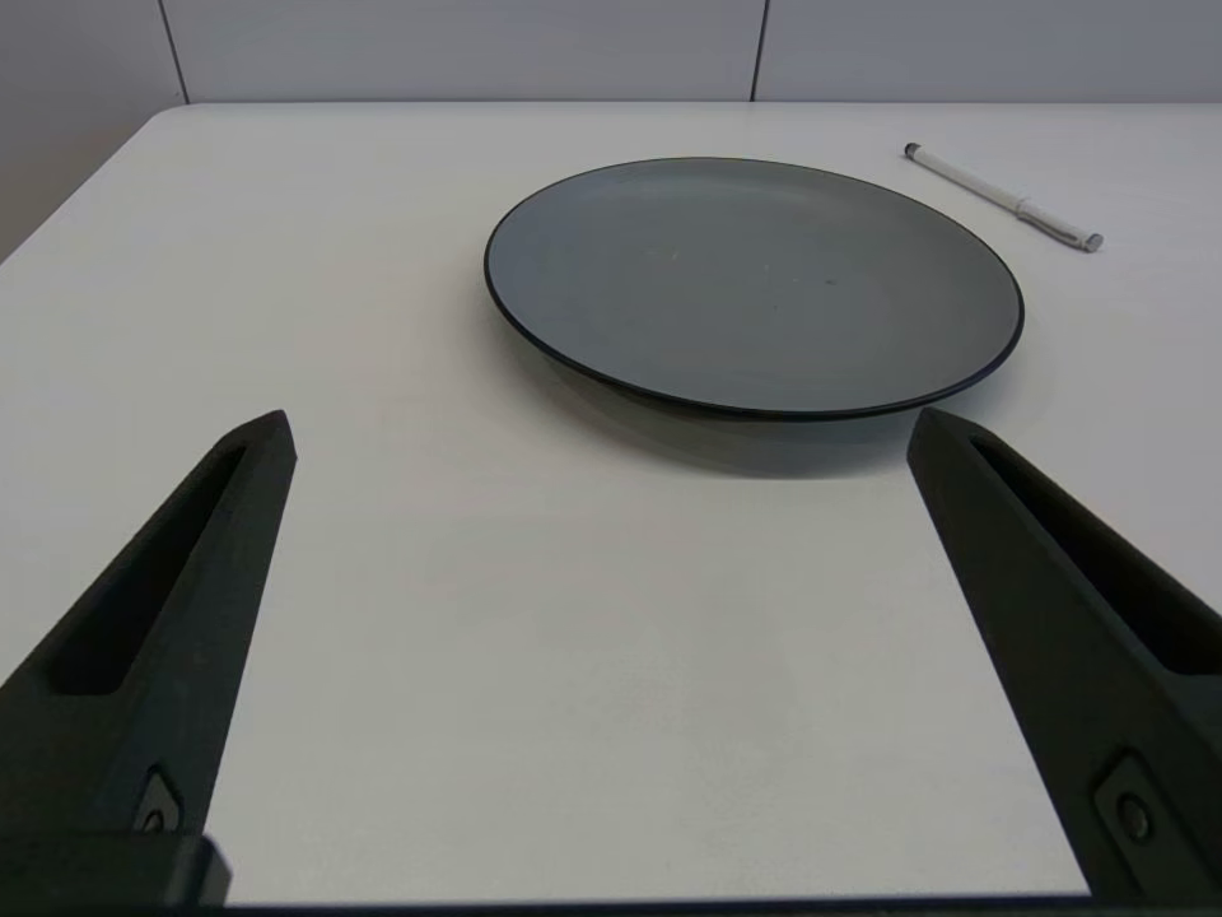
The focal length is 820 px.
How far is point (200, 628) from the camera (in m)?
0.085
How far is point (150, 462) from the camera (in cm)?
29.6
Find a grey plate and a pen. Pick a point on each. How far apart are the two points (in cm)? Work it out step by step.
Grey plate: at (745, 284), depth ≈ 37.4 cm
Pen: at (1083, 240), depth ≈ 41.4 cm
Gap across the image ≈ 18.5 cm
Depth gap = 41.4 − 37.4 = 4.0 cm
Total distance = √(gap across the image² + depth gap²) = √(18.5² + 4.0²) = 18.9 cm
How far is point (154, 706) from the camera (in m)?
0.074
